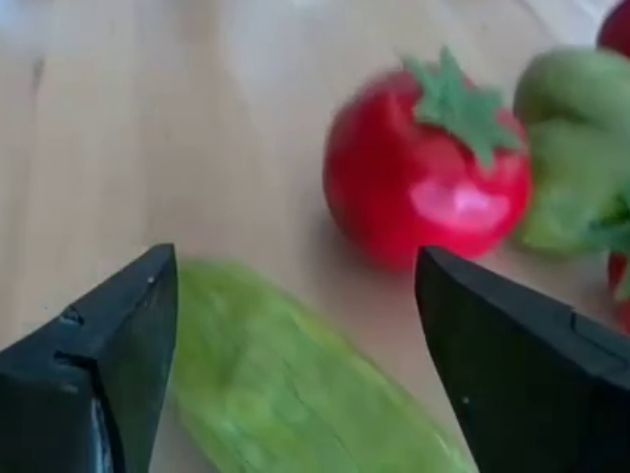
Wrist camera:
If someone blew on the green fruit at 583,85 from the side facing away from the middle of the photo, which way would it drift in the image, right or left?
left
With 12 o'clock as straight ahead, which is closer to the direction of the green fruit at 583,85 for a viewer in front of the camera looking back at it: 3 o'clock or 9 o'clock?
9 o'clock
